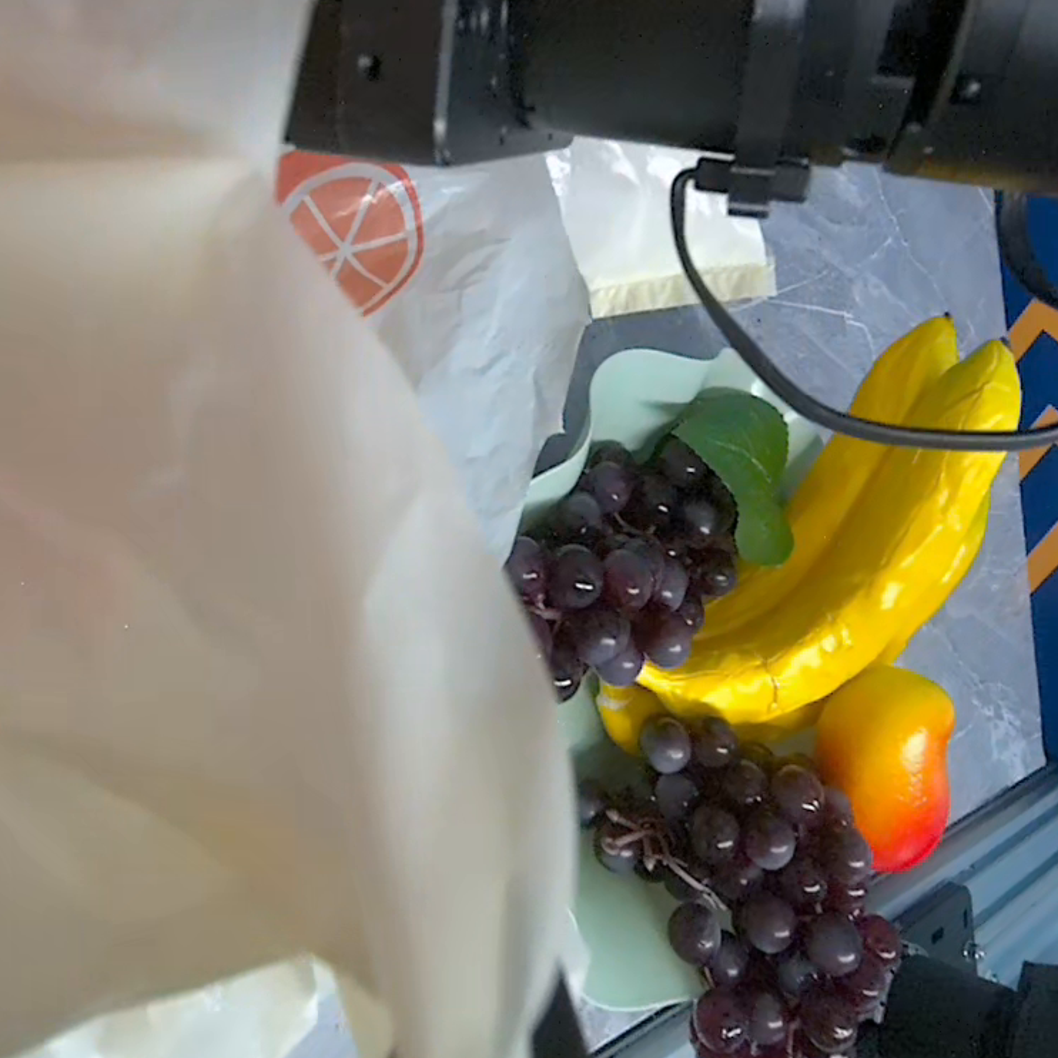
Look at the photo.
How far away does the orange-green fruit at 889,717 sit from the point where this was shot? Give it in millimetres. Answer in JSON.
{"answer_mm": 369}
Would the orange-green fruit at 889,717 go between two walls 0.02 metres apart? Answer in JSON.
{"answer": false}
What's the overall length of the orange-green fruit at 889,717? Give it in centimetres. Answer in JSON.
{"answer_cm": 7.4}
